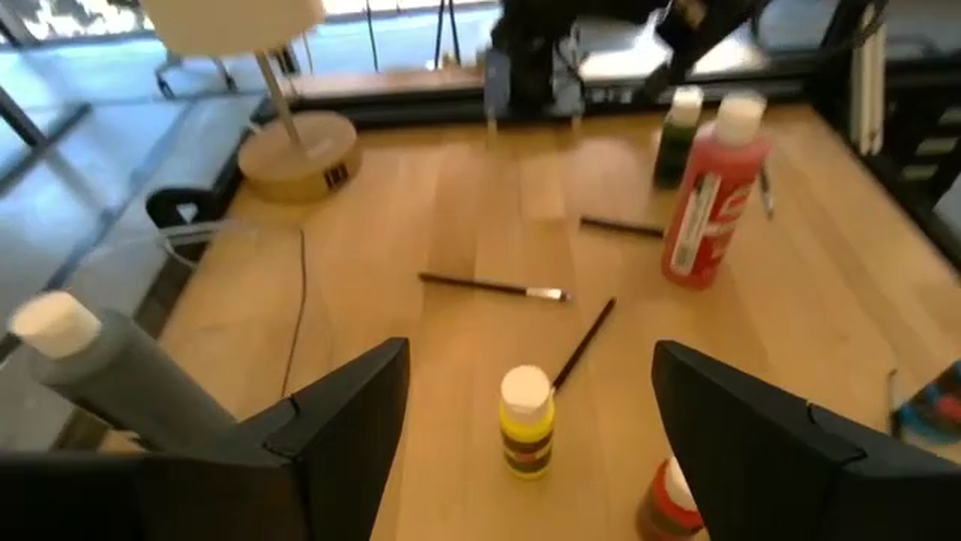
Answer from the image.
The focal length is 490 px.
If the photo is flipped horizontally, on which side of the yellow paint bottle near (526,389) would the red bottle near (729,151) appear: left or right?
left
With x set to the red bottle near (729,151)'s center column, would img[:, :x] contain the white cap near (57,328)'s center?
yes
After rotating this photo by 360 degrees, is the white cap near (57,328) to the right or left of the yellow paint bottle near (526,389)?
left
